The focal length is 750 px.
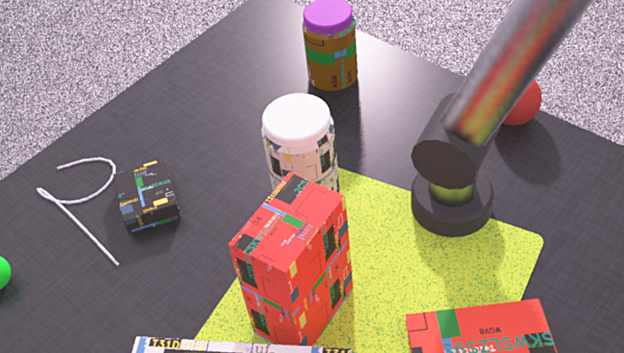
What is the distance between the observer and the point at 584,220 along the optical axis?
34.60 inches

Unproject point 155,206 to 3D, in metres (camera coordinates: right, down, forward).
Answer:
(-0.192, 0.037, 0.914)

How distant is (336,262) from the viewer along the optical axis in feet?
2.513

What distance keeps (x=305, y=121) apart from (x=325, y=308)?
20.4 cm

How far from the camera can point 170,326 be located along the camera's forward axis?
833 millimetres

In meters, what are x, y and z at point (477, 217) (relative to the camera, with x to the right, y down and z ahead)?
(0.189, 0.047, 0.854)

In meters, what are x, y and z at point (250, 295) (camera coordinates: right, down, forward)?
(-0.061, 0.119, 0.747)

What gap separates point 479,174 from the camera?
0.891 m

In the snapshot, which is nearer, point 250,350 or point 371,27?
point 250,350

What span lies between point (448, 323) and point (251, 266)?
0.230 metres

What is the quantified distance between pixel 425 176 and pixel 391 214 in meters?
0.099

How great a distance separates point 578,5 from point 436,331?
1.177 feet

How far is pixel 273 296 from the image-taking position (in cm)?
71.6

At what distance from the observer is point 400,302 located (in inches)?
32.47

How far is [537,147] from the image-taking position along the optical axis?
961mm

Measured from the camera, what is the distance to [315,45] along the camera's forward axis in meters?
1.004

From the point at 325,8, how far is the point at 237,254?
1.436ft

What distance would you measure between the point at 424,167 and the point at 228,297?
10.42 inches

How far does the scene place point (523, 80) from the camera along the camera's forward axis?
0.690 meters
